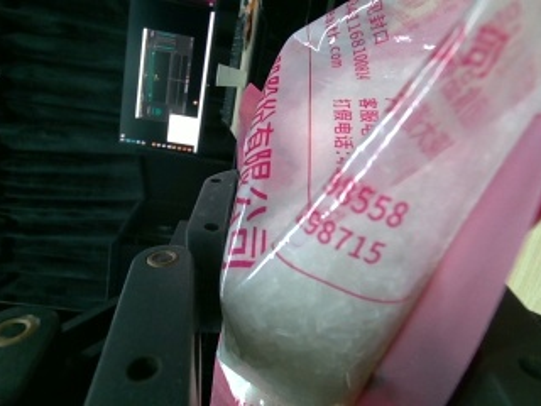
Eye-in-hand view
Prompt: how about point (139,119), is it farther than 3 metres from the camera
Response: no

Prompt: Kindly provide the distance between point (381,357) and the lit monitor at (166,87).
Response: distance from point (381,357) to the lit monitor at (166,87) is roughly 1.78 metres

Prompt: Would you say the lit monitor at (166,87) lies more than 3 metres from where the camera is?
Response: no

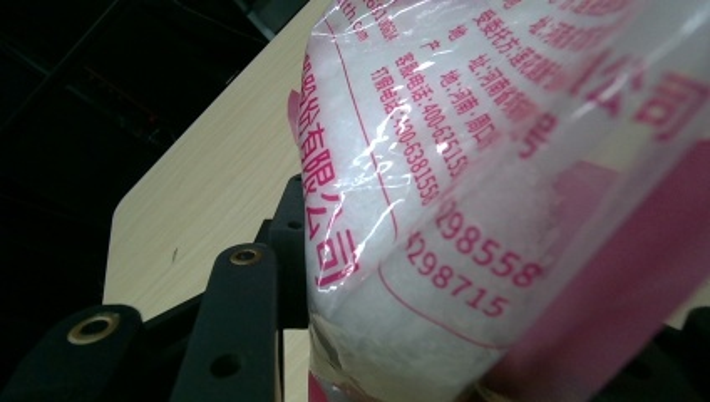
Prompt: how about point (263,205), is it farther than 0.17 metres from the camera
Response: yes

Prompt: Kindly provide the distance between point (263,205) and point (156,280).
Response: distance from point (263,205) to point (156,280) is roughly 0.13 metres

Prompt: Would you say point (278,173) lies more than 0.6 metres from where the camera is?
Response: no

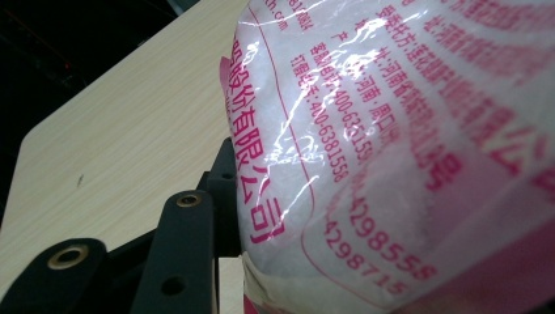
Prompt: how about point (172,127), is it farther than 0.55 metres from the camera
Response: no

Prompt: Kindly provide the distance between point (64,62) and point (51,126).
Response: distance from point (64,62) to point (51,126) is roughly 1.55 metres

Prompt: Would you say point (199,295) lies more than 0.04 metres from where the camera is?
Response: yes

